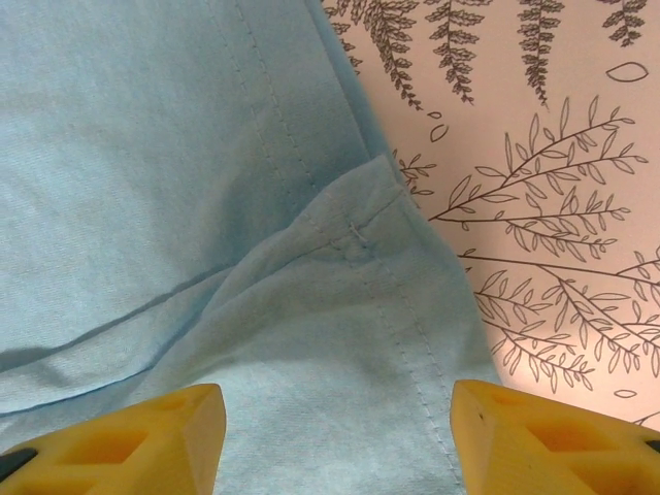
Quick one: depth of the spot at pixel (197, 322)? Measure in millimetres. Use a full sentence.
From the lens, the spot at pixel (197, 322) is about 108 millimetres away.
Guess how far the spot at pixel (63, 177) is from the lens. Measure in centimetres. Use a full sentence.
The estimated depth of the spot at pixel (63, 177) from the camera is 10.6 centimetres.
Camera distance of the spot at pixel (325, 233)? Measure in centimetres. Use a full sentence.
Seen from the camera, the spot at pixel (325, 233) lies at a depth of 9.9 centimetres.
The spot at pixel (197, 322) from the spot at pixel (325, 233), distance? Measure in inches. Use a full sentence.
In the real scene, the spot at pixel (197, 322) and the spot at pixel (325, 233) are separated by 1.7 inches, point to point.
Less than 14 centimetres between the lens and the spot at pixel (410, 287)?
yes
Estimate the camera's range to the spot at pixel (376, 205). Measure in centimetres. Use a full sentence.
From the lens, the spot at pixel (376, 205) is about 9.8 centimetres away.
